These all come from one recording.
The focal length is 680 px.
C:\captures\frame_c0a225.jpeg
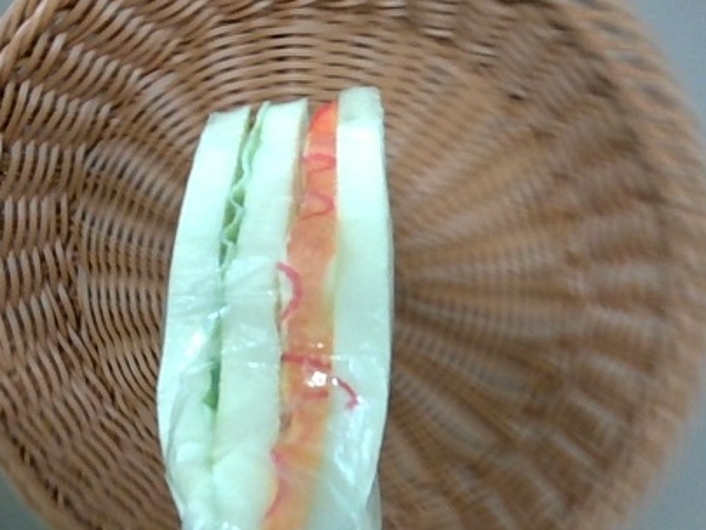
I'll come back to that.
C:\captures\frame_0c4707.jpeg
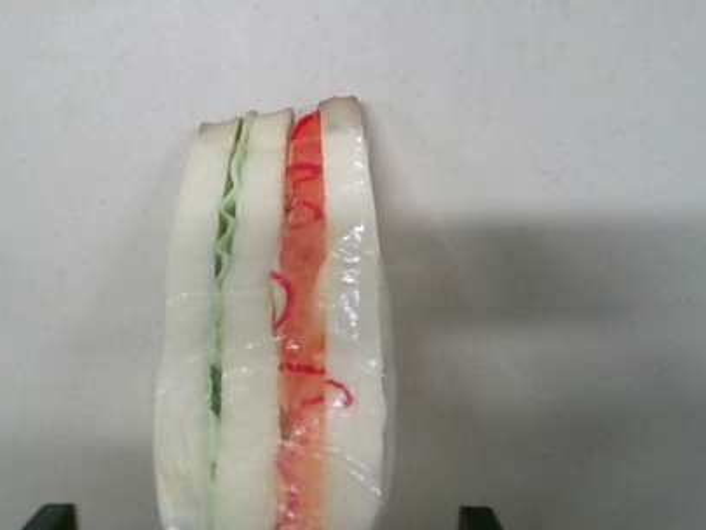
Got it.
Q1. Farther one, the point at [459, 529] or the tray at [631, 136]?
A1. tray at [631, 136]

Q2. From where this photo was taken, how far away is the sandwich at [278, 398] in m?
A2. 0.135

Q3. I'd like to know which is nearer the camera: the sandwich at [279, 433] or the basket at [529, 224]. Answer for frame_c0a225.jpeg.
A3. sandwich

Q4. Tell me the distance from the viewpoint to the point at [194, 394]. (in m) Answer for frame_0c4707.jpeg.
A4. 0.137

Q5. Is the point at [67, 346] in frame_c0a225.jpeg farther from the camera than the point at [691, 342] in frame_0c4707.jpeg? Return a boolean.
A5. True

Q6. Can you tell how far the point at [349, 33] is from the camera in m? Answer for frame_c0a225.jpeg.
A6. 0.273

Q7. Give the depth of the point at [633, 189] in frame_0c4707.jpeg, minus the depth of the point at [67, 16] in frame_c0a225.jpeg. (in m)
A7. -0.049

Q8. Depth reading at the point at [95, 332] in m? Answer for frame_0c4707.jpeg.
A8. 0.209

